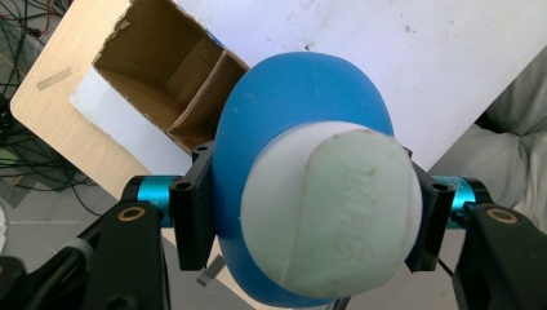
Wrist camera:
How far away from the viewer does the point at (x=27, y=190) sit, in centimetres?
Approximately 119.9 cm.
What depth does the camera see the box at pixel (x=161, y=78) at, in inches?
It's roughly 15.8 in from the lens.
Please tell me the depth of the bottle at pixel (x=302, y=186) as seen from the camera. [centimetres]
Roughly 6.0 cm.
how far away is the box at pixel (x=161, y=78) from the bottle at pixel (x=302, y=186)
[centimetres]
Roughly 39.7 cm in a straight line.
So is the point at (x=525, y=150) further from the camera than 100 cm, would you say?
No.
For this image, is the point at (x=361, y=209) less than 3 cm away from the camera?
No.
